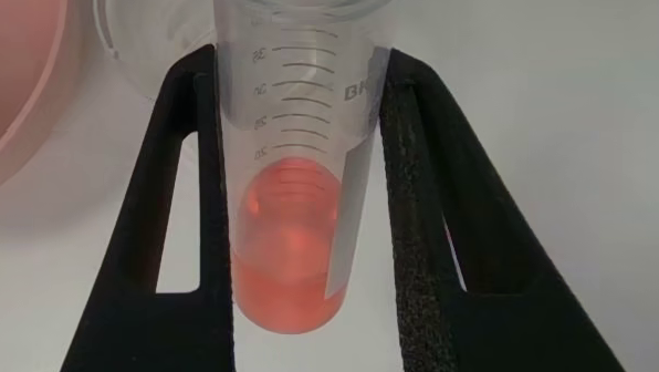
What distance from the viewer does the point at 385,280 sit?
0.952 feet

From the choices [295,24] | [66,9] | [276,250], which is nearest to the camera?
[295,24]

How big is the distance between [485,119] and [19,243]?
203 mm

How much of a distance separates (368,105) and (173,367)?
6.0cm

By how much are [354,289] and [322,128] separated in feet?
0.59

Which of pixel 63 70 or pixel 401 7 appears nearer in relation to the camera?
pixel 63 70

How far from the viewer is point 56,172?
30.3cm

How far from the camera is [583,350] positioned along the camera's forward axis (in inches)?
3.03

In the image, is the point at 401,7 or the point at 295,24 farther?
the point at 401,7

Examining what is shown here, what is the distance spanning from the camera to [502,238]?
0.09 m

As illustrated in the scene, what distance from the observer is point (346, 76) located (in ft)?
0.36

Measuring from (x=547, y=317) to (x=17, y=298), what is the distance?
0.868 ft

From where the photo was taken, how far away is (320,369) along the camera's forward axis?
0.934 ft

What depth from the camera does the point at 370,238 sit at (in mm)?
294

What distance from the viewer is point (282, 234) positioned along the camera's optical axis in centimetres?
13.5

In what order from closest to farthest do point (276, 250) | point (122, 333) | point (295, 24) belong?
1. point (122, 333)
2. point (295, 24)
3. point (276, 250)

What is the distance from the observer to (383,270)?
0.955 feet

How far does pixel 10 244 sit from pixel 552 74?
0.24 metres

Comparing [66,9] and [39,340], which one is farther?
[39,340]

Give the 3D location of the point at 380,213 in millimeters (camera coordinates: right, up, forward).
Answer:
(20, -10, 296)

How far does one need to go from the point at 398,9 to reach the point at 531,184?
9.1 cm

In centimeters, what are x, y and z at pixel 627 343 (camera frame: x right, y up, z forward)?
(10.7, -5.6, 28.4)

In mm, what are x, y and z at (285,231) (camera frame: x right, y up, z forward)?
(-8, -8, 134)
